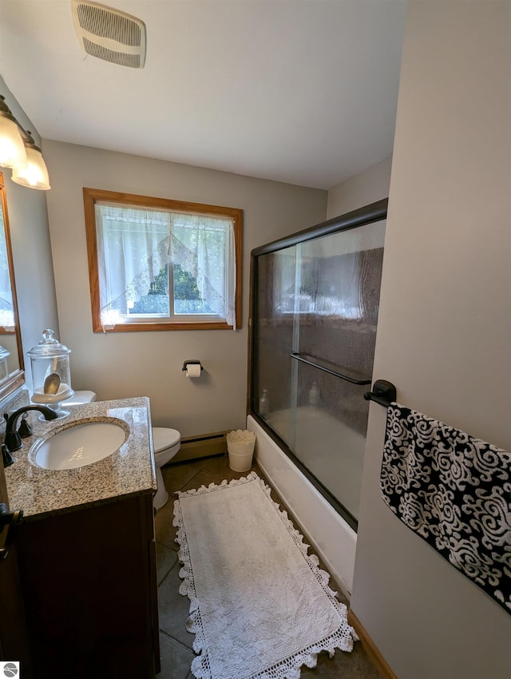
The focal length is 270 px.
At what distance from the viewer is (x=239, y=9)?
0.92 metres

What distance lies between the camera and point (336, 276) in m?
1.48

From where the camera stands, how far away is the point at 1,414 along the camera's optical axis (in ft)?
3.45

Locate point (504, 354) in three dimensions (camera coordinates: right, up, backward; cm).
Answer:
(61, -4, -65)

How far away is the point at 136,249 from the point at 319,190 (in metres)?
1.68

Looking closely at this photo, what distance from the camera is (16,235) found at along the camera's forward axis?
1317 mm

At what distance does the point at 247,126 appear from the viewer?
154 centimetres

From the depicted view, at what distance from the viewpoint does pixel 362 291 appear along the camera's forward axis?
4.26 feet

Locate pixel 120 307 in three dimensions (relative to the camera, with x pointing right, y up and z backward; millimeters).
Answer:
(-992, 232, -1971)

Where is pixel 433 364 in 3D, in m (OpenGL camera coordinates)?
(0.54, -0.08, -0.81)

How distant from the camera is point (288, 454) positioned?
6.25 ft

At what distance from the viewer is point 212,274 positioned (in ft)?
7.07

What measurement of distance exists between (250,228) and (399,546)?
7.14ft

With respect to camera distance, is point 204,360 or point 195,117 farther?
point 204,360

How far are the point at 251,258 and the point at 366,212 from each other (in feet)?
4.10

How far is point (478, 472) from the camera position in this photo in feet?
2.13

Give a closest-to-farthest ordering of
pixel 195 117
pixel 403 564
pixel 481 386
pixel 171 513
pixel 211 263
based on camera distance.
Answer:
pixel 481 386, pixel 403 564, pixel 195 117, pixel 171 513, pixel 211 263

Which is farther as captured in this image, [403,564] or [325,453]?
[325,453]

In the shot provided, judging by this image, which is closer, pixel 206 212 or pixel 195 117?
pixel 195 117

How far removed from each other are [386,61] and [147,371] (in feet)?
7.32

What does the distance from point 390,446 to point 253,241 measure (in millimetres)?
1875

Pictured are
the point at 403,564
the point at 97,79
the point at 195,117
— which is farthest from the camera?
the point at 195,117

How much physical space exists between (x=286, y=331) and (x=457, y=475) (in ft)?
4.53
